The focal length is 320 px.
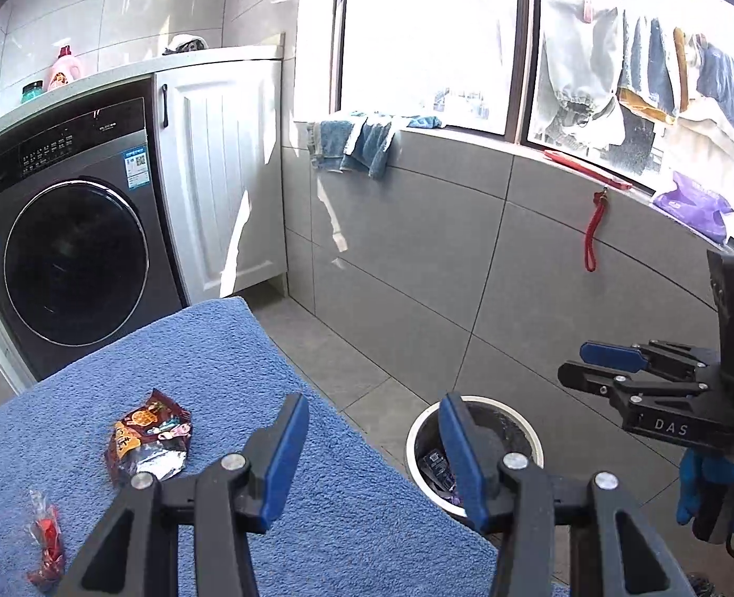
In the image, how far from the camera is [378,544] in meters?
0.197

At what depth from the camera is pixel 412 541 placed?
199 mm

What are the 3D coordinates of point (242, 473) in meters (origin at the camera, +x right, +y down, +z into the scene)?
(-0.031, 0.043, 0.067)

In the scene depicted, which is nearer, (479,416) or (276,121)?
(479,416)

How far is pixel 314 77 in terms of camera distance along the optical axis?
833 millimetres

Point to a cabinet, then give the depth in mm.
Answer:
(221,182), 891 mm

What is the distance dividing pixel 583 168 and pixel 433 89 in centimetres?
44.7

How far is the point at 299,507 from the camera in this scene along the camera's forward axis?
0.220 m

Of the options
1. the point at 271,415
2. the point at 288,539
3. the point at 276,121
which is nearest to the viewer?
the point at 288,539

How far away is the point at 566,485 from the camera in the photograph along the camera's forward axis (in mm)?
59

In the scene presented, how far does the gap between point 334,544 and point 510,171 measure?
57.0 centimetres

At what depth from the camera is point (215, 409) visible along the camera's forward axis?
29.4 centimetres

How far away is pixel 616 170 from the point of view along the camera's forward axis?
0.453 metres

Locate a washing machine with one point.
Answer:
(74,240)

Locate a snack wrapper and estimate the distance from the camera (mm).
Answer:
(148,437), 224 mm

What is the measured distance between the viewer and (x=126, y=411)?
271 millimetres

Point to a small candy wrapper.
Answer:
(45, 542)

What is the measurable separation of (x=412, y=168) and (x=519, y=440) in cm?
59.0

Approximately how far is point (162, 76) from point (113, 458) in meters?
0.905

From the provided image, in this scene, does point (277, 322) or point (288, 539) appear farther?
point (277, 322)

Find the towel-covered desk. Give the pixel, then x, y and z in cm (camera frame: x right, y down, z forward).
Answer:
(280, 364), at (-9.9, 7.5, 35.5)

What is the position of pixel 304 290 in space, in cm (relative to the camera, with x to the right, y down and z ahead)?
(-23.5, -3.1, 120.2)
